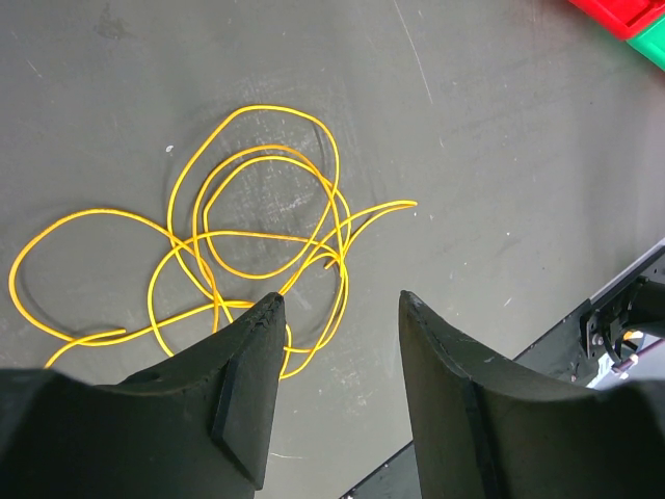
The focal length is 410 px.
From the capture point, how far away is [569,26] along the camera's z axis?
13.25 inches

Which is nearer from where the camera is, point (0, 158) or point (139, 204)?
point (0, 158)

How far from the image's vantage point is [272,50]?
21.6 cm

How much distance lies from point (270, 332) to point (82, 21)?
160 millimetres

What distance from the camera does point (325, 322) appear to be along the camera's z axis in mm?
272

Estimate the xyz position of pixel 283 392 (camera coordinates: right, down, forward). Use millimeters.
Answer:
(-36, 94, 267)

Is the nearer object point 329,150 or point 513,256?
point 329,150

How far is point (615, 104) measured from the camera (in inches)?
15.66

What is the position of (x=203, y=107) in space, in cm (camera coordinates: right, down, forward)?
(-6.8, -7.2, 20.4)

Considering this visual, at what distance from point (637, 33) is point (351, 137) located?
267 mm

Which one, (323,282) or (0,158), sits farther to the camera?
(323,282)

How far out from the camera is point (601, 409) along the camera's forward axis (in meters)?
0.037

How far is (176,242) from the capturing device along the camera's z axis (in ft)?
0.690

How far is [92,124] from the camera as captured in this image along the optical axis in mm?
181

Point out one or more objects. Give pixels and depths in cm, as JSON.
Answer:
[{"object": "dark table", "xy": [520, 156], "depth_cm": 33.9}]

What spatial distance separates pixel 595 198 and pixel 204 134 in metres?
0.395

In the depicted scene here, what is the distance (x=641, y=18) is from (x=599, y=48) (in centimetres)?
4.9

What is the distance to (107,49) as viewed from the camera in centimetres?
17.8
